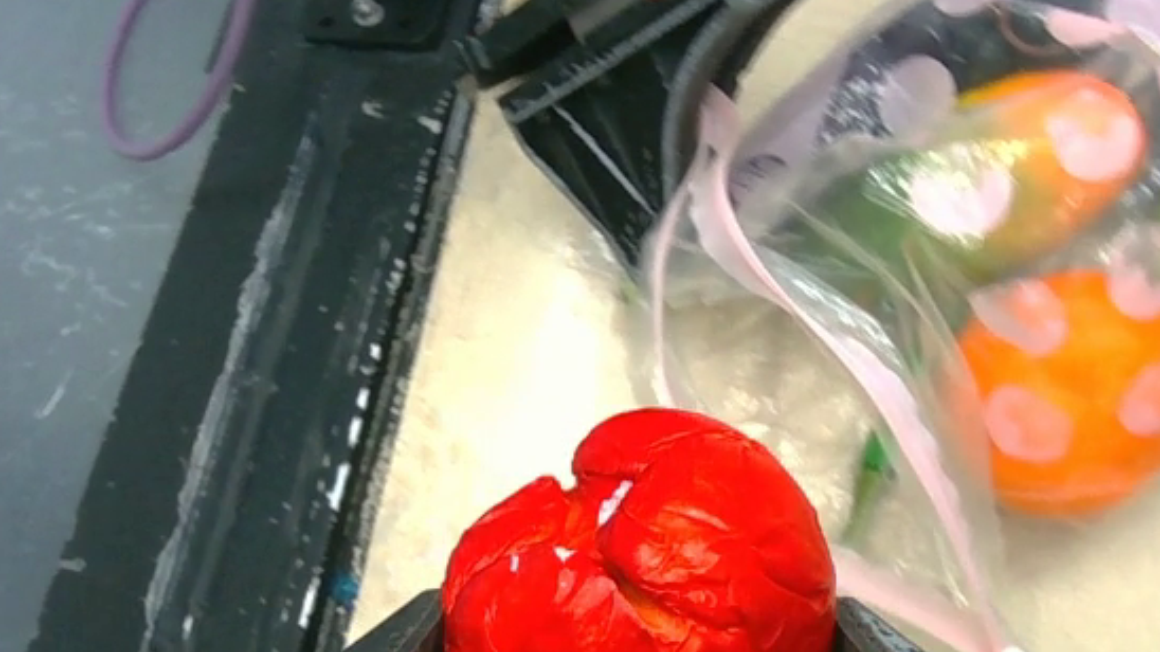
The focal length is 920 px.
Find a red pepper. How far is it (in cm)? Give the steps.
Pixel: (636, 593)
Opposite edges: (446, 650), (831, 640)
Apparent span = sqrt((831 - 446)^2 + (650 - 640)^2) = 385 px
True span ≈ 4.9 cm
Distance = focal length * true span / apparent span = 920 * 4.9 / 385 = 11.7 cm
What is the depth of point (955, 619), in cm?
29.5
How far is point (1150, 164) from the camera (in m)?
0.253
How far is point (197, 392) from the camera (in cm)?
38.2
